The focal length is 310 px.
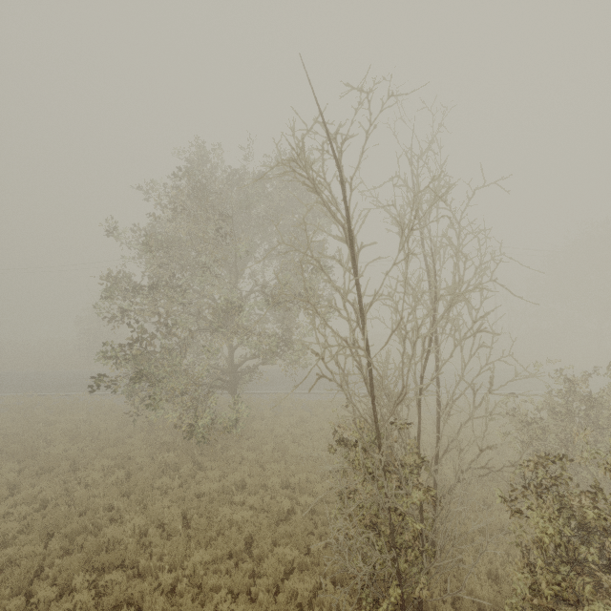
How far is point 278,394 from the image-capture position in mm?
21484

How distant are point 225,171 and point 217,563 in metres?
13.6

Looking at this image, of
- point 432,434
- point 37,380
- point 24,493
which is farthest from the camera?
point 37,380

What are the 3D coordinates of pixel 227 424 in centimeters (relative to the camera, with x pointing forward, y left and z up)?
(1206, 307, -469)

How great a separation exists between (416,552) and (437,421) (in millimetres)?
2722

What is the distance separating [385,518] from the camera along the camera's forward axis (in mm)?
7312

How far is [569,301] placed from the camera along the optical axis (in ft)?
111

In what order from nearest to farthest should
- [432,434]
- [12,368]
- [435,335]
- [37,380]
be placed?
[435,335]
[432,434]
[37,380]
[12,368]

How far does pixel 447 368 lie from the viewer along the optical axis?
1118 inches

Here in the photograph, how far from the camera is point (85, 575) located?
25.0 ft

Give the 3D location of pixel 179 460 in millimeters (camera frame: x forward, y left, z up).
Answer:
(12680, 5250, -6439)

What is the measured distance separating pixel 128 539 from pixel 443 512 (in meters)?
9.39

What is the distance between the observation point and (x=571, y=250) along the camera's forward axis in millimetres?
32781

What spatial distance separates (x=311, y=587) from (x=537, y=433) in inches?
309

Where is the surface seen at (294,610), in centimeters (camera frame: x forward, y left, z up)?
(652, 23, -651)

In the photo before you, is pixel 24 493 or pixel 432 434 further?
pixel 432 434

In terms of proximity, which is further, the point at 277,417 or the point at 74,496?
the point at 277,417

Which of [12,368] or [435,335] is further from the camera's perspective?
[12,368]

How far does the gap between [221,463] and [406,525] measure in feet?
26.0

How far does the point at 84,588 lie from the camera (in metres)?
7.22

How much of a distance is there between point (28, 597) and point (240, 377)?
9.85m

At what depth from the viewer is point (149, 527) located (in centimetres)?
934

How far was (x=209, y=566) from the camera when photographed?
25.8 ft
